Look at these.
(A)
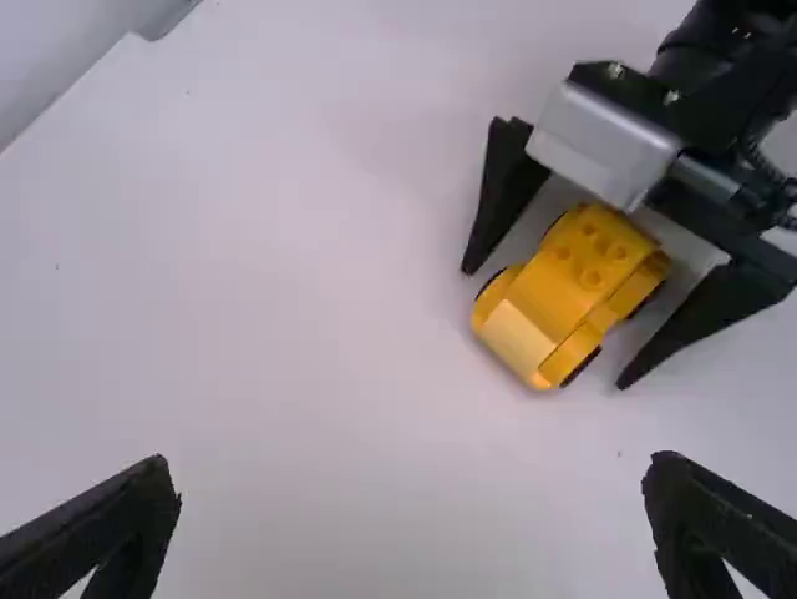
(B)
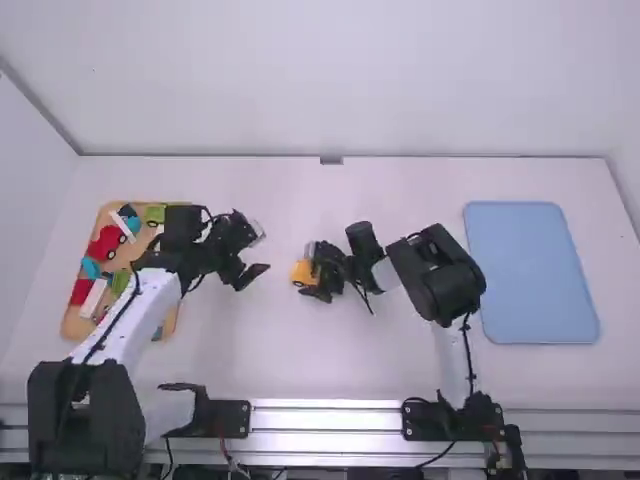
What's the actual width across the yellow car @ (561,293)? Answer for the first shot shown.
The yellow car @ (561,293): about 4.7 centimeters.
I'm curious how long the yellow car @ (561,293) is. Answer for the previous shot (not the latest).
About 8.3 centimeters.
